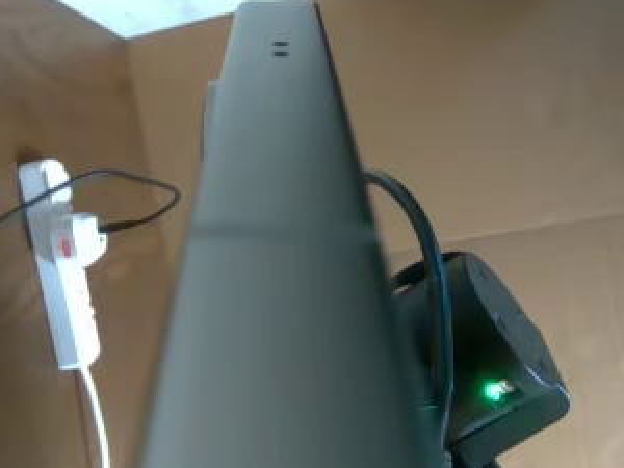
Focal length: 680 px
How far apart, point to point, are point (x=591, y=317) and point (x=186, y=100) (cm)? Tell me briefly.
Answer: Looks like 68.8 centimeters.
What's the z-distance of point (x=144, y=71) from the camera (cm)? Tell me briefly.
Answer: It's about 104.8 centimeters away.
How far from the camera would you say point (x=466, y=204) is (cm)? Tell me briefly.
Answer: The camera is 101.4 centimeters from point (x=466, y=204).
what is distance between point (x=144, y=71) and point (x=614, y=36)
In cm, please. Tell me briefly.
Answer: It's about 69.7 centimeters.
